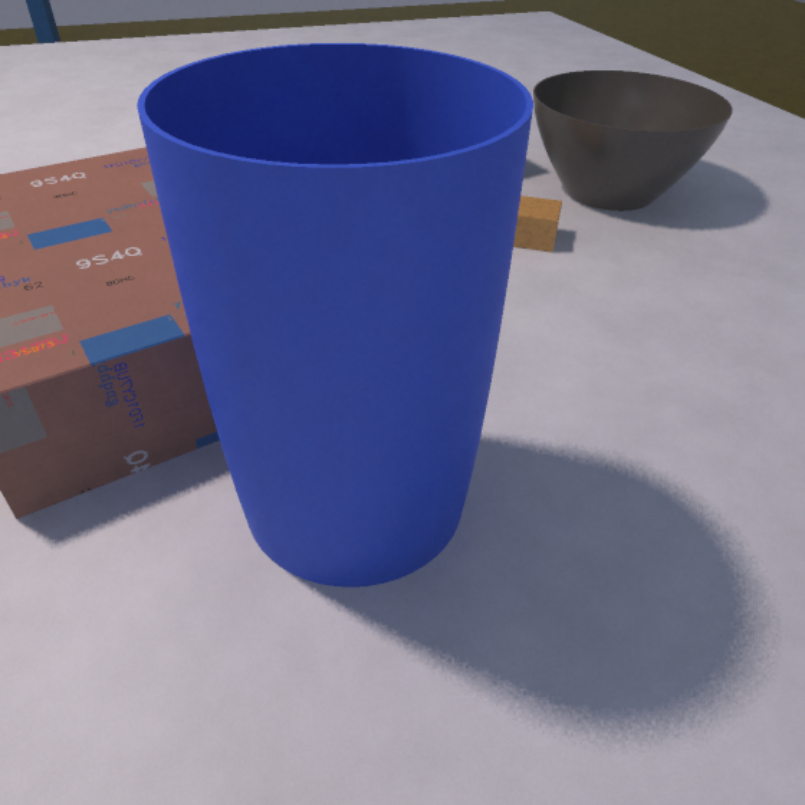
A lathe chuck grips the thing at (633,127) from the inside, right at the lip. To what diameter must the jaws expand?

0.165 m.

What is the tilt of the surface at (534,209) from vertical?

89 degrees.

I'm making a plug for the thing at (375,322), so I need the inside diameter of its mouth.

0.122 m.

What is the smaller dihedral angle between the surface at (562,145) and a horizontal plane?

67 degrees.

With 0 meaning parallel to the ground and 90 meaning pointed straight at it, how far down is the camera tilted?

41 degrees.

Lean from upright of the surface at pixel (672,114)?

23 degrees.

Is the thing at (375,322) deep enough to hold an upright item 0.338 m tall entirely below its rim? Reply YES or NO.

NO.

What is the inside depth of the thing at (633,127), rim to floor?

0.079 m.

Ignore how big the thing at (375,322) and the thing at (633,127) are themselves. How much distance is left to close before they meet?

0.297 m.

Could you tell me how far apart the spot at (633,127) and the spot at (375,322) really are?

0.568 m.

